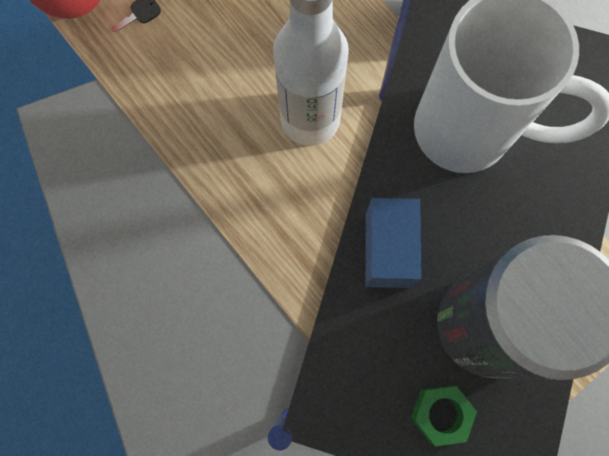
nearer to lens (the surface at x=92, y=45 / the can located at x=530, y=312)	The can located at x=530, y=312.
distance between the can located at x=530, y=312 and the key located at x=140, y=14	0.535 m.
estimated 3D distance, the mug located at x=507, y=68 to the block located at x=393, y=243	0.136 m.
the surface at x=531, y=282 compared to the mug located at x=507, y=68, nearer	The surface at x=531, y=282.
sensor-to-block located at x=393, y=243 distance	0.377 m.
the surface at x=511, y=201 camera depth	0.425 m.
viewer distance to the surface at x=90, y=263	0.614 m.
